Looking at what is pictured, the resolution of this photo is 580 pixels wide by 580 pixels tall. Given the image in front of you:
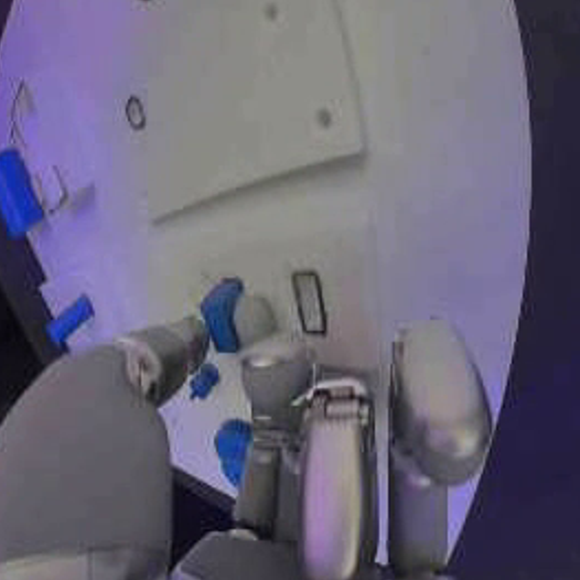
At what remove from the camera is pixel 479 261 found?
9.2cm

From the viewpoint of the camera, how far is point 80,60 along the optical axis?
0.115 metres

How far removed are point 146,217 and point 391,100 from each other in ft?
0.398

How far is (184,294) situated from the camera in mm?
157

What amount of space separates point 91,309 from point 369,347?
207mm

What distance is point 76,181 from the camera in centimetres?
14.6

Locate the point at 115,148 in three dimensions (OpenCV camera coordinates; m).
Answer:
(-0.085, -0.062, 0.133)

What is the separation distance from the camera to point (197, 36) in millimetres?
92

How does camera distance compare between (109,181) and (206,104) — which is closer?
(206,104)

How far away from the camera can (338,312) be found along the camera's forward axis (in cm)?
11.8

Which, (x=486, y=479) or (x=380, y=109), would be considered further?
(x=486, y=479)

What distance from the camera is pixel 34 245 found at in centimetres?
24.1

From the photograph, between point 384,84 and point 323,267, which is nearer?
point 384,84

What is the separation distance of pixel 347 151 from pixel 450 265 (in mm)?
45

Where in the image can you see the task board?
(349, 34)

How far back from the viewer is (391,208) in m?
0.099

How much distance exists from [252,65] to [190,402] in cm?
19.5

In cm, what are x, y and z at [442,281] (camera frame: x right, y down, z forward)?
(5.3, -0.4, 10.0)
